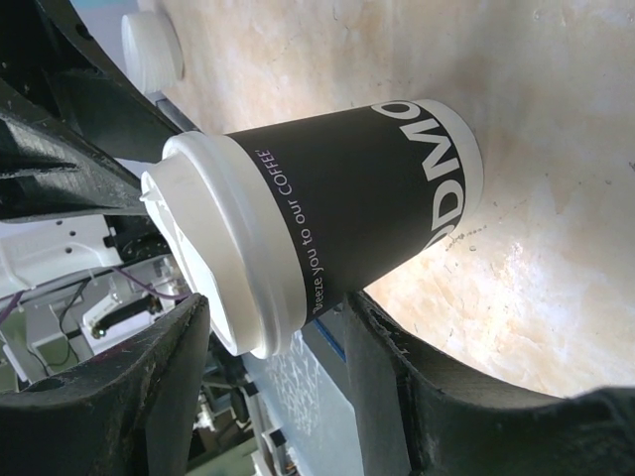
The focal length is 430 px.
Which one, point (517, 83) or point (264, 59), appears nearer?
point (517, 83)

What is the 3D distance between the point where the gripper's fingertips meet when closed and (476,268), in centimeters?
10.5

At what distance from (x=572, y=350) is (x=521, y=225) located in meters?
0.053

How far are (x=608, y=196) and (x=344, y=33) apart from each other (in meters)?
0.148

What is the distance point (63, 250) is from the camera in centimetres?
44.6

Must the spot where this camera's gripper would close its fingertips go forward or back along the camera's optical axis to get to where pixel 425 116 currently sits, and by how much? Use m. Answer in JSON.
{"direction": "forward", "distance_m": 0.027}

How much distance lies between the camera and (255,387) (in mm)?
869

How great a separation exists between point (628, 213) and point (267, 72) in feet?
0.843

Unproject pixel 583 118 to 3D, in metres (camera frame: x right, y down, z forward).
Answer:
(0.083, -0.037, 0.139)

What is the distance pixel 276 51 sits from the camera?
0.976ft

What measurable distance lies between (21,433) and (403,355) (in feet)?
0.228

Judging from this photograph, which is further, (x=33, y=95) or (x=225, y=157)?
(x=33, y=95)

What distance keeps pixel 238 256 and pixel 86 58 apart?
139mm

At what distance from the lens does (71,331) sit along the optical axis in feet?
2.865

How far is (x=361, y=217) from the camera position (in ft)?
0.476

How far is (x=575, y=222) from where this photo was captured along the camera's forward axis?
15.4cm

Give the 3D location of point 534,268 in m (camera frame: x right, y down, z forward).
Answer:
(0.086, 0.012, 0.176)

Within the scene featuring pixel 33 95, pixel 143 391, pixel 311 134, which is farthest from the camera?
pixel 33 95

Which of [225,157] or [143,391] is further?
[225,157]

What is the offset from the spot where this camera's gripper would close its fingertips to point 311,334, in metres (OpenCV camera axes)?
(0.007, 0.077, 0.289)

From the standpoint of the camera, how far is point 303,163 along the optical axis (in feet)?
0.465

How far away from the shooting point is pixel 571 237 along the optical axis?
0.157m

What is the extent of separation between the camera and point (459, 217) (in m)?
0.183

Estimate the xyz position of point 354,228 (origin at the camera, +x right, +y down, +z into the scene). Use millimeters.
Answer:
(12, -3, 144)

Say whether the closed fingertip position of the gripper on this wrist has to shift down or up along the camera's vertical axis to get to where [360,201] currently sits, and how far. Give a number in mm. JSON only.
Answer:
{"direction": "up", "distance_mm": 34}

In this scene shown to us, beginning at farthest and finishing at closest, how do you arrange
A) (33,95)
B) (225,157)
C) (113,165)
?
(33,95) > (113,165) > (225,157)

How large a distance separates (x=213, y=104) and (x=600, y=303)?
41.5 cm
